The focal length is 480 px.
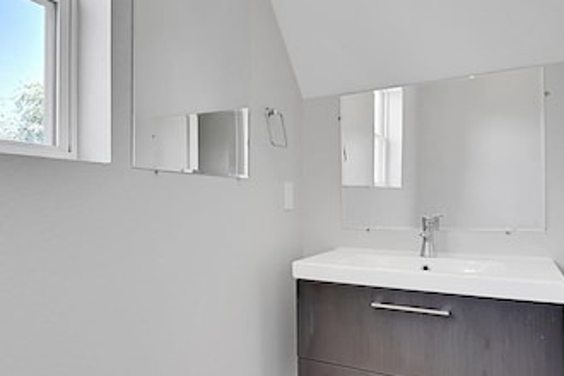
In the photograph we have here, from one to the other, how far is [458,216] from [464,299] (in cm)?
54

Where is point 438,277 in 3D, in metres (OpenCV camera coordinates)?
(0.53, 0.31, 1.72)

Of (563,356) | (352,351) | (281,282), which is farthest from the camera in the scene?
(281,282)

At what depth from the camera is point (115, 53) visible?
1319 millimetres

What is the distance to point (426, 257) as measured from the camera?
2.16 m

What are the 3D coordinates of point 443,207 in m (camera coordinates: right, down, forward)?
(0.69, 0.09, 2.19)

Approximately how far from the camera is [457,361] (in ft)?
5.65

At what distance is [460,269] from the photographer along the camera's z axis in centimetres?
205

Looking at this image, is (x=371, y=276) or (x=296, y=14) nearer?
(x=371, y=276)

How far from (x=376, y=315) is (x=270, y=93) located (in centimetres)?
103

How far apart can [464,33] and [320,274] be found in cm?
112

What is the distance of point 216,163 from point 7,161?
0.84 metres

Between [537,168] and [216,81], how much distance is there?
1.32 m

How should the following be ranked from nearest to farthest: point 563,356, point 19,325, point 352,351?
point 19,325 → point 563,356 → point 352,351

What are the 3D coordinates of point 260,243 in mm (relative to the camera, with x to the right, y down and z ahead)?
(-100, 238, 2063)

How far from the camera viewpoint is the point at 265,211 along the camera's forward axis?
2107 millimetres

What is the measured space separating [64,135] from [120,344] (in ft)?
1.96

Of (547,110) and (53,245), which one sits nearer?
(53,245)

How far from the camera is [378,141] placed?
7.57ft

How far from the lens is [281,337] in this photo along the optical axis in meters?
2.21

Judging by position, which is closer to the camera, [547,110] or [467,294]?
[467,294]

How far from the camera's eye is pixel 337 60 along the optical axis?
7.50ft

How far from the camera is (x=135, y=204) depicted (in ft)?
4.54
